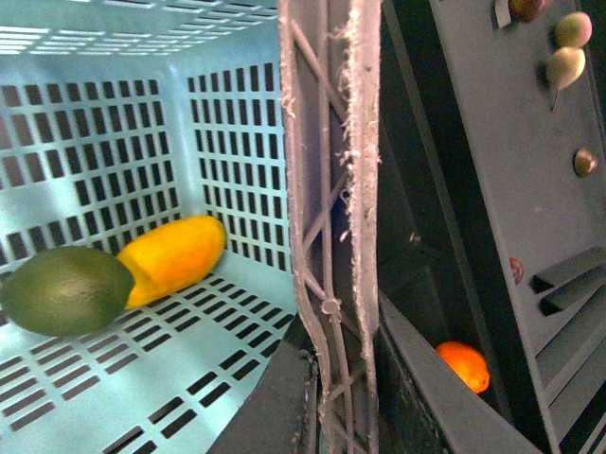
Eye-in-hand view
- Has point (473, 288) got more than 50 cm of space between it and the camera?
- Yes
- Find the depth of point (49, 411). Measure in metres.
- About 0.239 m
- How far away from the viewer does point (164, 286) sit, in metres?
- About 0.322 m
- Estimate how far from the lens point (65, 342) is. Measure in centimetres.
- About 28.6 cm
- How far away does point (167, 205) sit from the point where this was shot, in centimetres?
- About 36.1 cm
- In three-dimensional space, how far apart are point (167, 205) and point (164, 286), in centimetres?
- About 7.9 cm
